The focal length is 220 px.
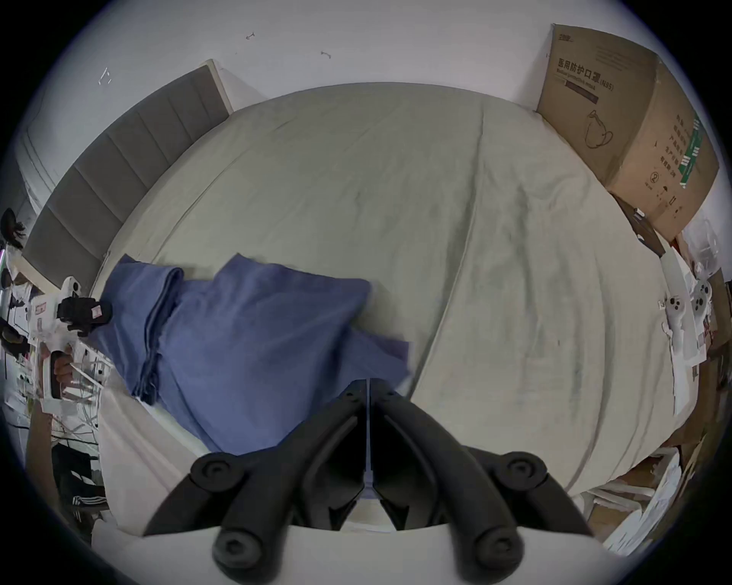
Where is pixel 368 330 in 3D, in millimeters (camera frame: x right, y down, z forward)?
(2, 32, 185)

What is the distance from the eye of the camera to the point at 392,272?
0.679ft

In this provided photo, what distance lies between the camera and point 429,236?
0.222 meters

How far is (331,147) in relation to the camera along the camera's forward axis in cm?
32.9

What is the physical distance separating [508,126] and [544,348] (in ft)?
1.856

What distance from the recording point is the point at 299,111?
48.3cm

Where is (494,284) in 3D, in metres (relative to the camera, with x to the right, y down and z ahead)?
(0.128, -0.009, 0.191)

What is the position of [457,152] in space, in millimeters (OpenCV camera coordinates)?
(155, -239, 297)

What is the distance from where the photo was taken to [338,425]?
6.6 centimetres

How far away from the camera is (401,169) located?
280mm

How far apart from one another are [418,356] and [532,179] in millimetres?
356

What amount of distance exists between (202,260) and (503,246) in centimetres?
38.6

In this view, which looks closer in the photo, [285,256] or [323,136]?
[285,256]

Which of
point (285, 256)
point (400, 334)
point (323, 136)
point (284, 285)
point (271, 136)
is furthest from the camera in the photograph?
point (271, 136)

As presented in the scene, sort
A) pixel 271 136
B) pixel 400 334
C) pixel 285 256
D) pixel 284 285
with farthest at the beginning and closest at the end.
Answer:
pixel 271 136 → pixel 285 256 → pixel 284 285 → pixel 400 334

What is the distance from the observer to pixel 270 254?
23.4 cm

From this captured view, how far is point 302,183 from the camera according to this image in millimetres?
287

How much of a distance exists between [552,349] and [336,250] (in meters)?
0.246

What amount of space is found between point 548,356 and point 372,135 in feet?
1.424

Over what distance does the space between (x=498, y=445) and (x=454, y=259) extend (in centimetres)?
18.0

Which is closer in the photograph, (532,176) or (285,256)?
(285,256)

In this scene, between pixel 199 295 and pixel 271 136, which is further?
pixel 271 136

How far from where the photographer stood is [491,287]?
0.190 m
